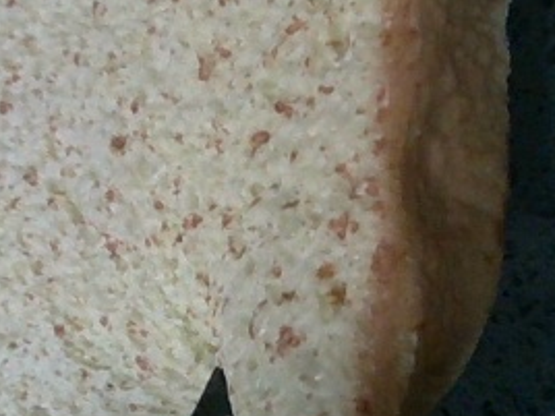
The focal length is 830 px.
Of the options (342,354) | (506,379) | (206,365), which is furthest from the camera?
(506,379)

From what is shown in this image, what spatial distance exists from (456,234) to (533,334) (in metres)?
0.048

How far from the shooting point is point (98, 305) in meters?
0.111

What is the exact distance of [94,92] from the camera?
0.358ft

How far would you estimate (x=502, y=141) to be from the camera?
0.281 ft

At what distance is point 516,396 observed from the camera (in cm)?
12.4

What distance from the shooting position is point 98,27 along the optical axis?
108mm

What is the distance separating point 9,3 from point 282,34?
0.053 metres

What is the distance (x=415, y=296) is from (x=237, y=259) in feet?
0.067

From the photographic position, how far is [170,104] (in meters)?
0.100

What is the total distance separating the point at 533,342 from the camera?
0.122 meters

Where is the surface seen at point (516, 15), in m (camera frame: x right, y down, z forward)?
(0.033, -0.027, 0.119)

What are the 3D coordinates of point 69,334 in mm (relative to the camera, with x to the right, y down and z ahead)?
(-29, 18, 115)

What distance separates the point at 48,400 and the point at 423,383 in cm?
6.2

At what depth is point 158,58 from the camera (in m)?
0.102

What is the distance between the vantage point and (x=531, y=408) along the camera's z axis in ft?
0.404

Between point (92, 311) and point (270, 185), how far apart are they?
41 mm

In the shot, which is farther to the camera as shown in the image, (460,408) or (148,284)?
(460,408)

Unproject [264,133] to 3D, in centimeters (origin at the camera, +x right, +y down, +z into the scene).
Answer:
(-0.2, -0.8, 8.6)

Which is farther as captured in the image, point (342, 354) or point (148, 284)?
point (148, 284)

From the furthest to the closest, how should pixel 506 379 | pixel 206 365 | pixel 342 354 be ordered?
pixel 506 379 → pixel 206 365 → pixel 342 354

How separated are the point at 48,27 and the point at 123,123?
0.066ft

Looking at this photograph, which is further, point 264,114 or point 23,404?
point 23,404
